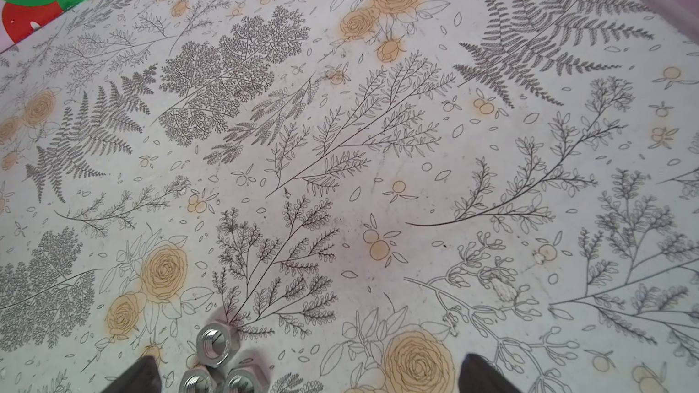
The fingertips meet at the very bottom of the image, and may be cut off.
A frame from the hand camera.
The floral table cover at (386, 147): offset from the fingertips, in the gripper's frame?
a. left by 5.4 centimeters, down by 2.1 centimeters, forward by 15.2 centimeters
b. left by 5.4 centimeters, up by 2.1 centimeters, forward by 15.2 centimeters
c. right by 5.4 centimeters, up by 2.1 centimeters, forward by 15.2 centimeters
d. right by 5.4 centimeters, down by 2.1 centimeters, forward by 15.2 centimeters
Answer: c. right by 5.4 centimeters, up by 2.1 centimeters, forward by 15.2 centimeters
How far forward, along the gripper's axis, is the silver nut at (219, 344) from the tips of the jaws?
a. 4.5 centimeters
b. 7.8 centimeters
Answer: b. 7.8 centimeters
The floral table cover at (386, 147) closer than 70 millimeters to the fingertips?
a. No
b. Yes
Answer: a. No
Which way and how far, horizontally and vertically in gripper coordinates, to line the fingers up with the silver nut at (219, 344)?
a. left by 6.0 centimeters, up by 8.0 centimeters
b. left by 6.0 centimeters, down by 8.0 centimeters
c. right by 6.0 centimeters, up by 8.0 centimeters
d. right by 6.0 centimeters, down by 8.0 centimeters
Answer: b. left by 6.0 centimeters, down by 8.0 centimeters
